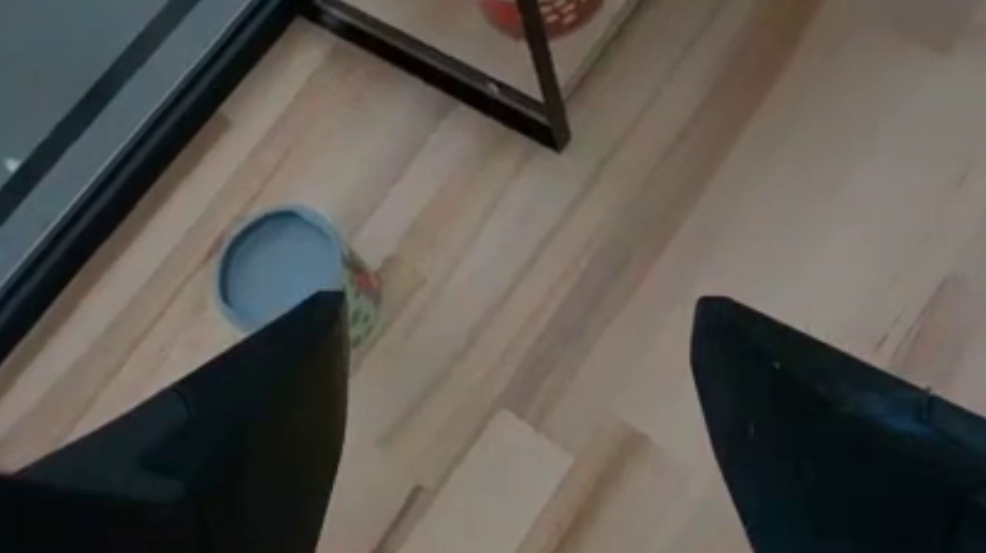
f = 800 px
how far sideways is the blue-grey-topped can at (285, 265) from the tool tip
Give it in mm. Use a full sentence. Measured sideways from the fingers, the position of the blue-grey-topped can at (285, 265) is 96 mm left.
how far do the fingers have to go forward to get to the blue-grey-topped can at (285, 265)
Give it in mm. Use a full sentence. Looking down the gripper's axis, the fingertips are behind the blue-grey-topped can at (285, 265) by 246 mm.
